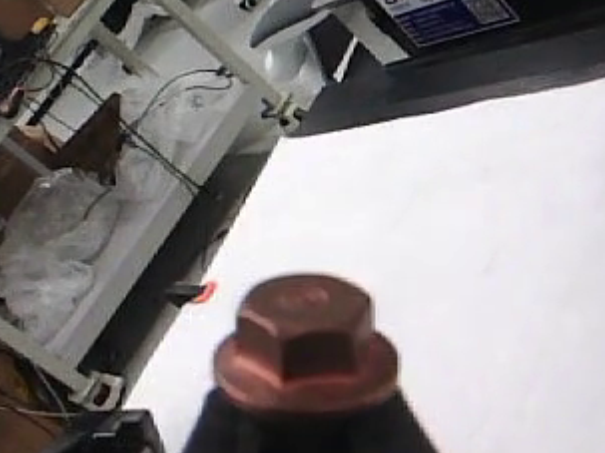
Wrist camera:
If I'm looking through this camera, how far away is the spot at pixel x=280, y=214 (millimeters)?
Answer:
724 millimeters
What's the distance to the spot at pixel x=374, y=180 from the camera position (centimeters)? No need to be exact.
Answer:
66 centimeters
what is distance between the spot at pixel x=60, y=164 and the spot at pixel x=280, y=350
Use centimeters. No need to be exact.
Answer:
224 centimeters
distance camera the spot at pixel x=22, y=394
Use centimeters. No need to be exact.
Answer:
192 centimeters
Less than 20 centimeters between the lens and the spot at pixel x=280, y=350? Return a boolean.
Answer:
True
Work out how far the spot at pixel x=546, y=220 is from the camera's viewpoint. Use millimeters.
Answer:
519 millimeters
